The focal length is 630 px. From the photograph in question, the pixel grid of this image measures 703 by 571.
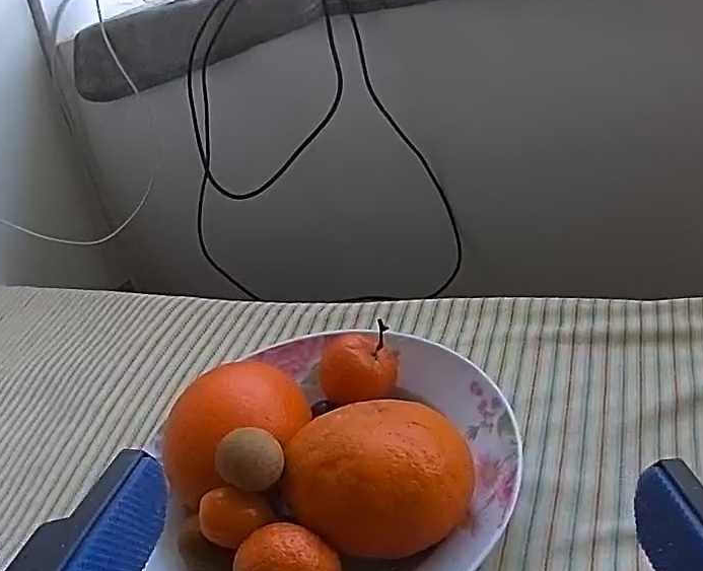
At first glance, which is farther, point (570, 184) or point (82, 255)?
point (82, 255)

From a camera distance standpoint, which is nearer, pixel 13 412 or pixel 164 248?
pixel 13 412

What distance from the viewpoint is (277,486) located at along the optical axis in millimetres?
229

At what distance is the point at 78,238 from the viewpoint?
27.11 inches

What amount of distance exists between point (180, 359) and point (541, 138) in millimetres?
332

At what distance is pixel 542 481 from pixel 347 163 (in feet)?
1.23

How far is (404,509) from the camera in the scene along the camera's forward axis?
0.20m

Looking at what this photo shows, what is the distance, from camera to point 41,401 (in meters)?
0.39

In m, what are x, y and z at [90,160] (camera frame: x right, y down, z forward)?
(-0.305, -0.145, 0.675)

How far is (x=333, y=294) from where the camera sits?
656 mm

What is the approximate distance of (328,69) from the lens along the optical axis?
0.51 m

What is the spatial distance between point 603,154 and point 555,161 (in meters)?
0.04

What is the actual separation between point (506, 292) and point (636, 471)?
1.150 ft

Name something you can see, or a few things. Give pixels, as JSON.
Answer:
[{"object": "striped tablecloth", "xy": [698, 458]}]

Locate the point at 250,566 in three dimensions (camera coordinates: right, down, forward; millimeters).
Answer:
(-36, 96, 197)

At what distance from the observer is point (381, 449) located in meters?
0.21

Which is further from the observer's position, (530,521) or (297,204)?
(297,204)

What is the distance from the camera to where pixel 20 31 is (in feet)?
1.89
